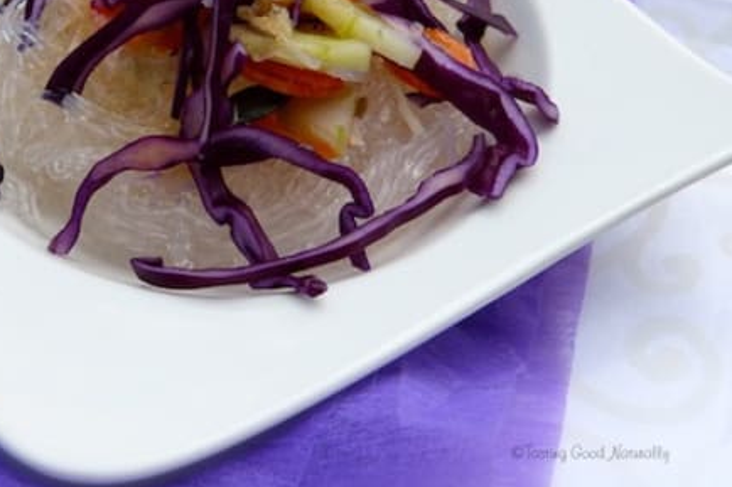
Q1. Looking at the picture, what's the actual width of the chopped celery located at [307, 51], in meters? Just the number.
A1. 0.007

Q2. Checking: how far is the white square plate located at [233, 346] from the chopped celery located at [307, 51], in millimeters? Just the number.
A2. 72

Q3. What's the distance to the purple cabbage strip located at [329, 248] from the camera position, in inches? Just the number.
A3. 16.0

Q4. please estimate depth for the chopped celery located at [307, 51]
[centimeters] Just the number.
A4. 41.2

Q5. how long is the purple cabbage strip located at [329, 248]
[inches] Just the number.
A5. 3.2

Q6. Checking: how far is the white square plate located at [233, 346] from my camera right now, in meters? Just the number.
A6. 0.381

